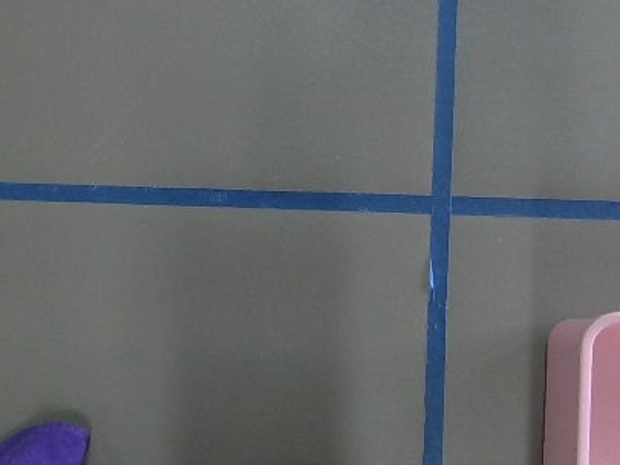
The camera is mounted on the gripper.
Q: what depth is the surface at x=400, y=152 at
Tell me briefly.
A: From where the picture was taken, the surface at x=400, y=152 is about 38.0 centimetres away.
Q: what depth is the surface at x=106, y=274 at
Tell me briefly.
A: From where the picture was taken, the surface at x=106, y=274 is about 39.6 centimetres away.
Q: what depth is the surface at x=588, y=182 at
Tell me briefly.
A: From where the picture was taken, the surface at x=588, y=182 is about 36.8 centimetres away.
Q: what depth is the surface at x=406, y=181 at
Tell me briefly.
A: From where the picture was taken, the surface at x=406, y=181 is about 37.9 centimetres away.
